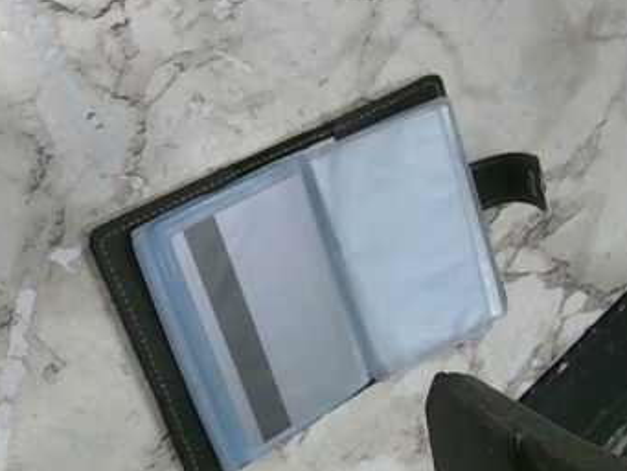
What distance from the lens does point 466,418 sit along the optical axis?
12.9cm

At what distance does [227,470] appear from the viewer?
0.28 meters

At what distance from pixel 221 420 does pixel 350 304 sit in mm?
66

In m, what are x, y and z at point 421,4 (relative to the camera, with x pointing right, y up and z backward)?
(0.042, 0.090, -0.326)

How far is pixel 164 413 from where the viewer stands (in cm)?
27.1

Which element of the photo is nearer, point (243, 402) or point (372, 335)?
point (243, 402)

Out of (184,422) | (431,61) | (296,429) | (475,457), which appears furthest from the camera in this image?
(431,61)

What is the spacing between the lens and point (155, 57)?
0.27 metres

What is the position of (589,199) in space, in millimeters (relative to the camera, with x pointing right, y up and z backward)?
(129, 16, -391)

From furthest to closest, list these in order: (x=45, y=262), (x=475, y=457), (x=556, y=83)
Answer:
1. (x=556, y=83)
2. (x=45, y=262)
3. (x=475, y=457)

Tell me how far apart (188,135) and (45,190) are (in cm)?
5.3

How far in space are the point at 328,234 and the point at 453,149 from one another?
5.9 cm

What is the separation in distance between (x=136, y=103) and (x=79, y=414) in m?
0.10

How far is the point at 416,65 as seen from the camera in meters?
0.33

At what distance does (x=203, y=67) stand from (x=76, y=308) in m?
0.09

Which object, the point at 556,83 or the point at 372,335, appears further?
the point at 556,83

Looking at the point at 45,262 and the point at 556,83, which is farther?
the point at 556,83

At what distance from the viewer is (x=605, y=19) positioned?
38.7 centimetres

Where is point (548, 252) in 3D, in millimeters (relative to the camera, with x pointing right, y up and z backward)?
(107, -9, -378)

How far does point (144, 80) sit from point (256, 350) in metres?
0.10

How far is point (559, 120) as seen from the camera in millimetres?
375

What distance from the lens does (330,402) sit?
0.997 ft

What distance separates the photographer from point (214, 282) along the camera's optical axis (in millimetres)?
271
